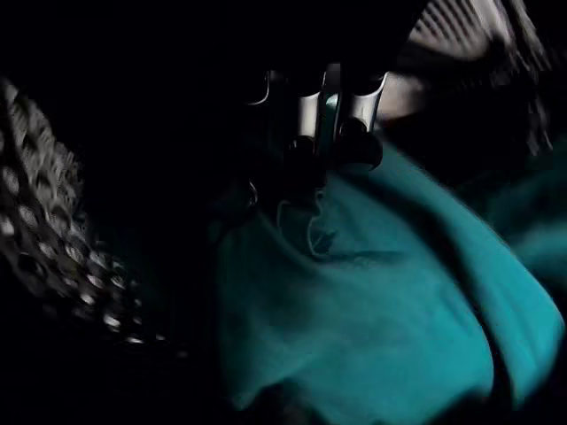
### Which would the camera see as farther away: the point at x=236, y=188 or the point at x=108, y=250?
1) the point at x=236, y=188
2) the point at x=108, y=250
2

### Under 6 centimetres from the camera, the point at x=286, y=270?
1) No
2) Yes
1

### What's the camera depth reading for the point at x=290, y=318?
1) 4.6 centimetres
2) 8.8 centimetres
2

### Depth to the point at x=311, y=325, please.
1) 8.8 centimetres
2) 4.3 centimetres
1

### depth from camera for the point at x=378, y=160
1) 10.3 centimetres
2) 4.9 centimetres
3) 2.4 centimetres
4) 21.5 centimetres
1

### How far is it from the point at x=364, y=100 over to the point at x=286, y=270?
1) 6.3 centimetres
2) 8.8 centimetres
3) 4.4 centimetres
1

